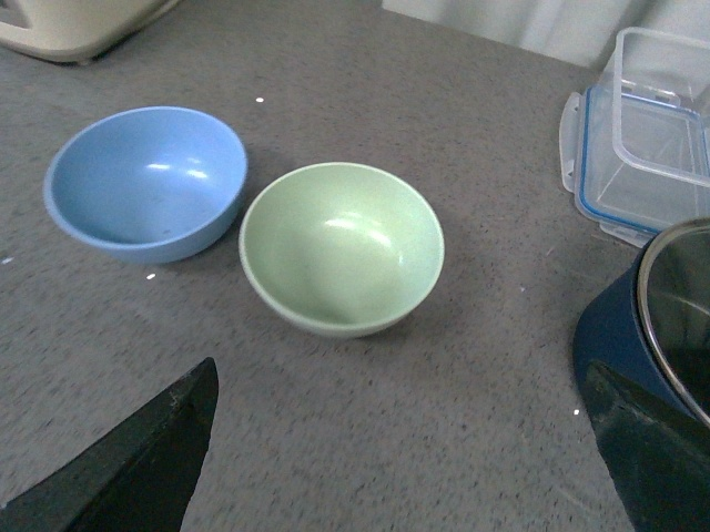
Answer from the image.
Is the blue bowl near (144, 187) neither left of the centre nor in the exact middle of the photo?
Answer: no
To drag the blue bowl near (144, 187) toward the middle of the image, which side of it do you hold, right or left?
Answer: right
